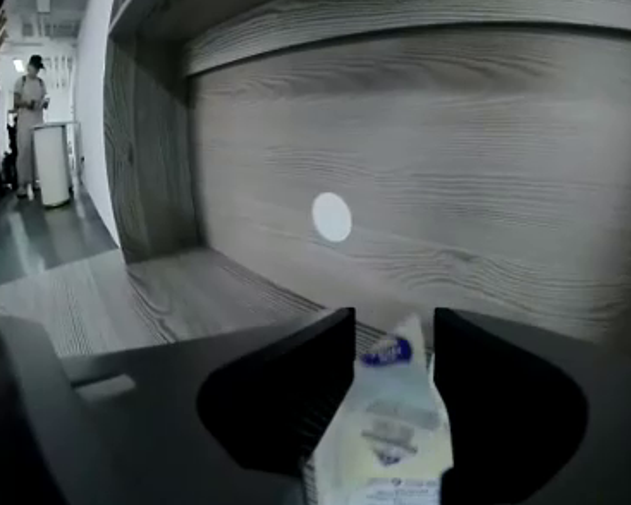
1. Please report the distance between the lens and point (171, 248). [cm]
46.1 cm.
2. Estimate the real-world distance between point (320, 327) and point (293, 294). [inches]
10.1 in.
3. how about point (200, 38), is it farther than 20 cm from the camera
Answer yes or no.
Yes.
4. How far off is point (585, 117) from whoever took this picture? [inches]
3.5 in.
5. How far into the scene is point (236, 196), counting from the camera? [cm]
35.7 cm.
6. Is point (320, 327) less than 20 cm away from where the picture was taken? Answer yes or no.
Yes.
